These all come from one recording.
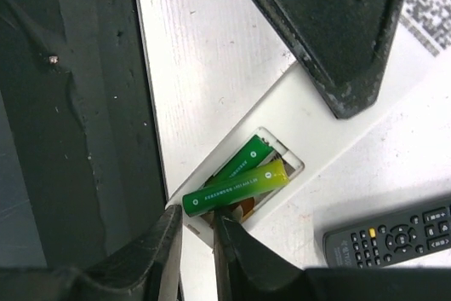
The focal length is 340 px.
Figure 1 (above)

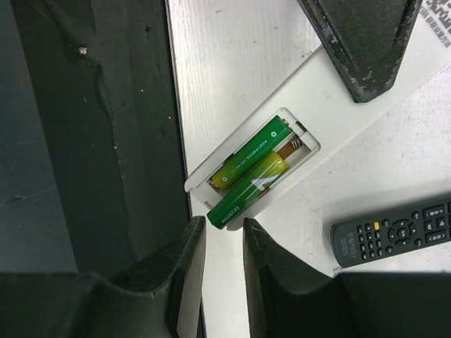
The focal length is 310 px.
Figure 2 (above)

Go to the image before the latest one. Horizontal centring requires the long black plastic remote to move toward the left.
